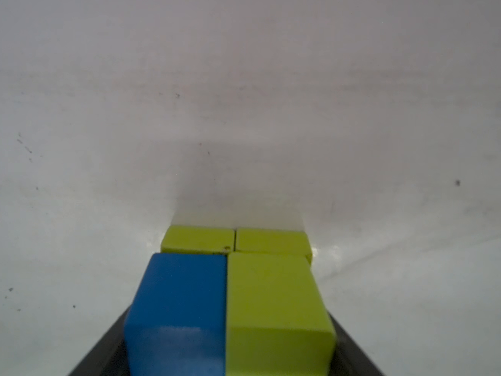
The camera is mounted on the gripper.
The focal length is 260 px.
1. From the camera's view, which side of the blue cube near <176, 318> should you push, right or left, to slide it toward the green cube near <254, 240>?
Left
2. If the two objects were slid sideways until they lined up along the camera's line of sight, which would be blocked from view, the lime-green cube near <280, 331> or the green cube near <254, 240>?
The green cube
3. Which side of the frame, left or right, would you cut away to lose the lime-green cube near <280, 331> while keeping the blue cube near <176, 318>?
Right
